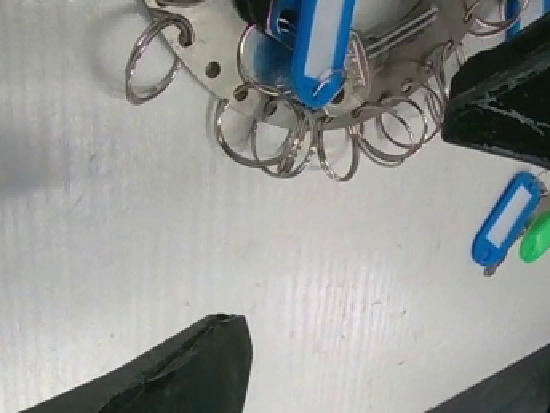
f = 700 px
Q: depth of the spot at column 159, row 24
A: 18.8 cm
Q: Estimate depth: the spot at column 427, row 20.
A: 23.9 cm
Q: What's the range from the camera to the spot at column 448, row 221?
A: 30.0 cm
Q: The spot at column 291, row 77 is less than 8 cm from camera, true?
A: No
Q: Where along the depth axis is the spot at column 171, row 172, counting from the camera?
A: 20.9 cm
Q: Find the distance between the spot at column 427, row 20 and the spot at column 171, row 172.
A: 10.3 cm
